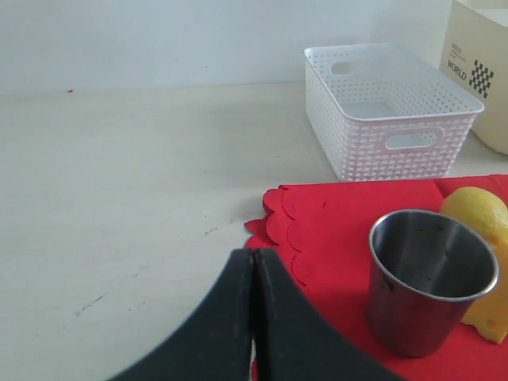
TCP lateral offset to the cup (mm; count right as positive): +133
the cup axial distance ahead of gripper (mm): 148
